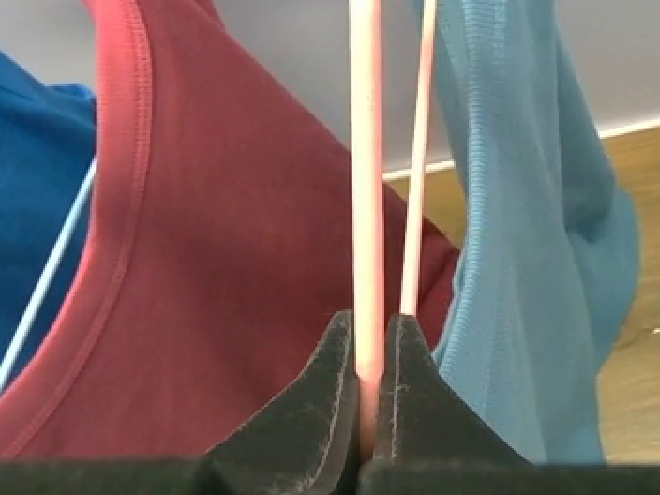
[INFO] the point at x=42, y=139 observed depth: 15.9 in
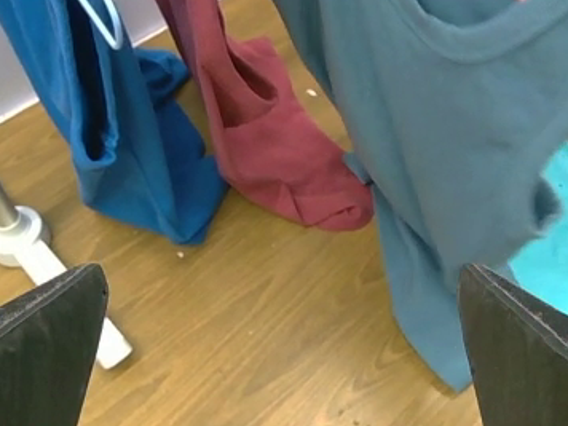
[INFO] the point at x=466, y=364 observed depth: 21.5 in
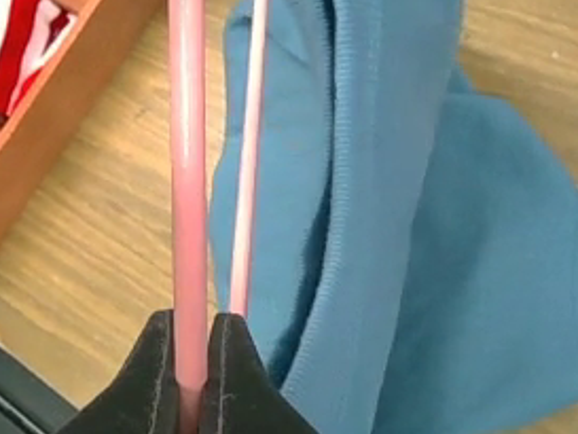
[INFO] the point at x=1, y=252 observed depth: 19.8 in
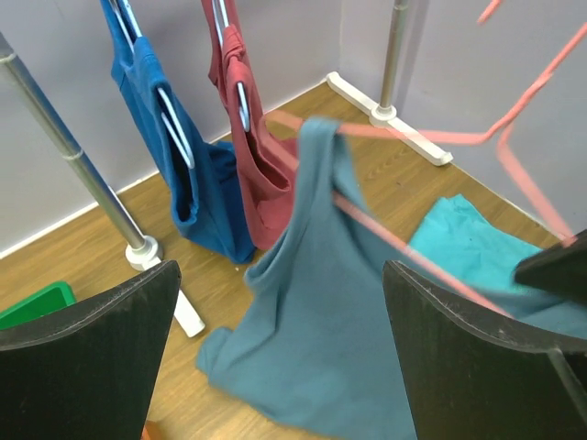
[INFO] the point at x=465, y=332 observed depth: 3.1 in
